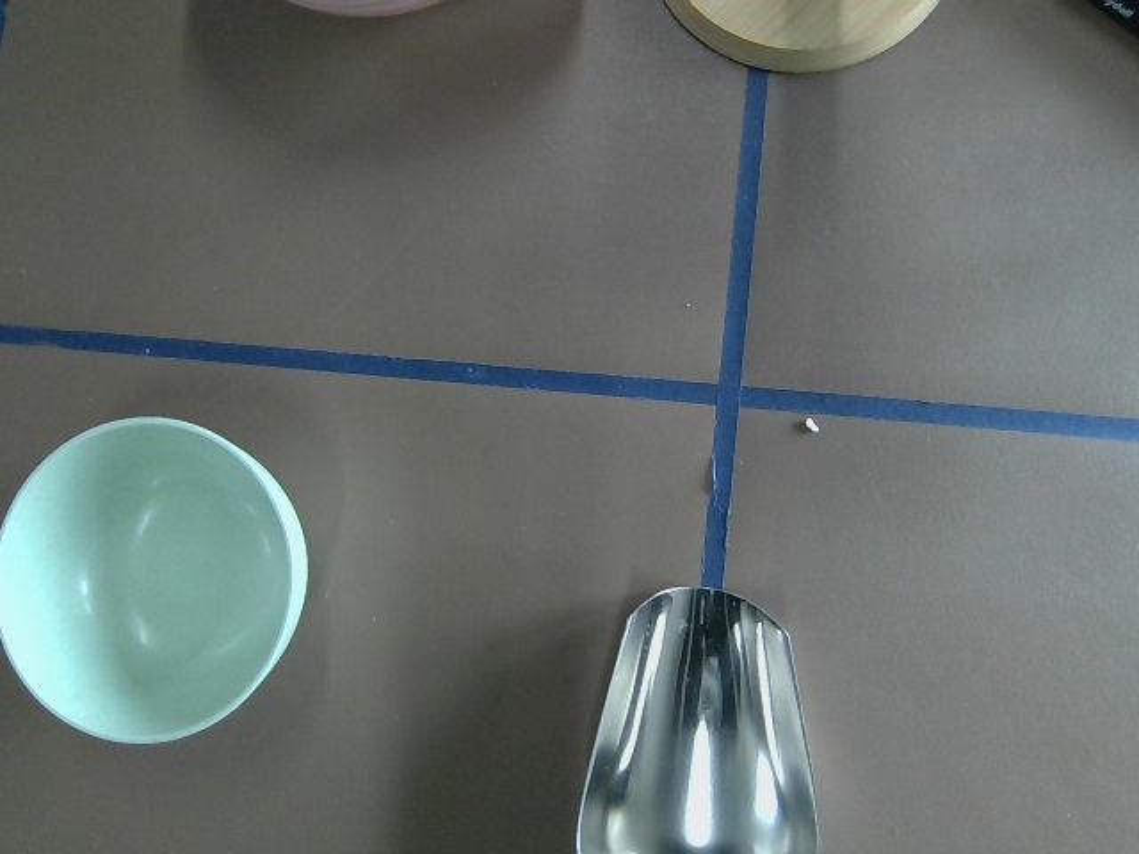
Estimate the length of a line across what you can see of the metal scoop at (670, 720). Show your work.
True size ≈ 8.7 cm
Endpoints: (600, 720), (801, 720)
Size in pixels = 801 − 600 = 201 px
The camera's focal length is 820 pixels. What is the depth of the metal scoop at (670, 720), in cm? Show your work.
Distance from the camera = focal length × true size / size in pixels = 820 × 8.7 / 201 = 35.5 cm
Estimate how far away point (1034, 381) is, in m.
0.37
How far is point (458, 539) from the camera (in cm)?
39.2
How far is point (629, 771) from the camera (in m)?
0.34
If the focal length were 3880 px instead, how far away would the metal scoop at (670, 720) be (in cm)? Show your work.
Distance from the camera = focal length × true size / size in pixels = 3880 × 8.7 / 201 = 167.9 cm
